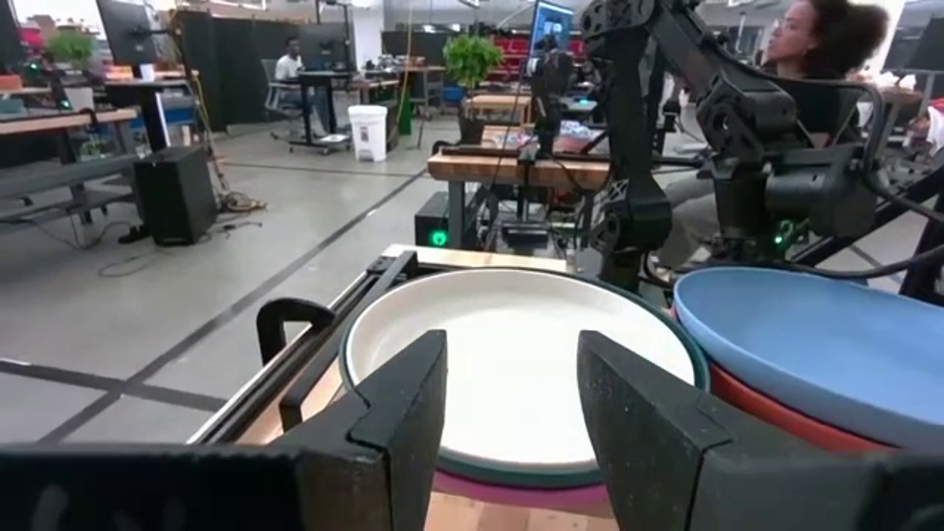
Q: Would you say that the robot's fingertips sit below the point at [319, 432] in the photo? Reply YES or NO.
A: NO
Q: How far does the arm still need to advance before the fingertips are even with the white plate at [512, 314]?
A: Roughly 20.4 centimetres
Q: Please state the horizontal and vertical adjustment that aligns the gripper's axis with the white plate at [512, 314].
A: Right 1.5 centimetres / down 8.7 centimetres
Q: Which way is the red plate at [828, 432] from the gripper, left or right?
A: Right
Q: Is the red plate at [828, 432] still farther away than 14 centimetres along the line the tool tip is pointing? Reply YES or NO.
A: NO
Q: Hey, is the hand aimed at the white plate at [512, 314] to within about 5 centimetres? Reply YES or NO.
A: NO
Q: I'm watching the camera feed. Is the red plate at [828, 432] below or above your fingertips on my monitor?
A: Below
